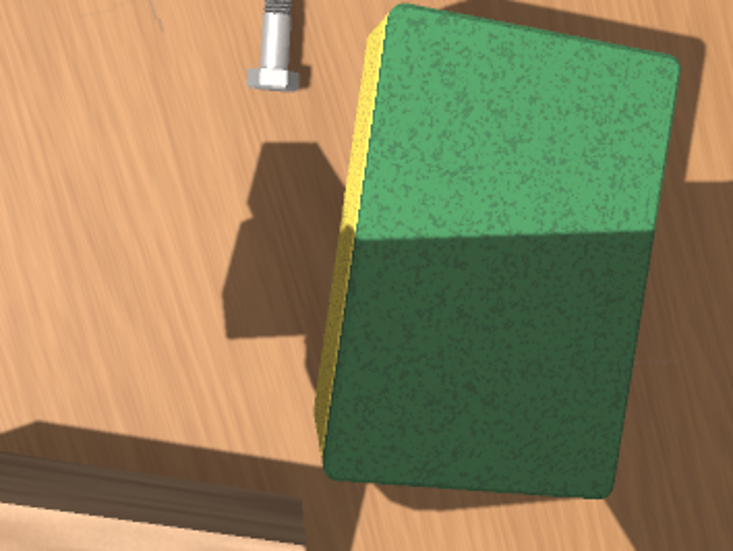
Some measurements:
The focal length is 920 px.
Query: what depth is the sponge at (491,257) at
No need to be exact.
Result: 0.17 m
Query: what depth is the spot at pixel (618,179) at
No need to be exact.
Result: 0.17 m
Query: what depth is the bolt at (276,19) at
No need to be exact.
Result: 0.19 m
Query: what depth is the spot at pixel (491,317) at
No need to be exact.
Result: 0.17 m
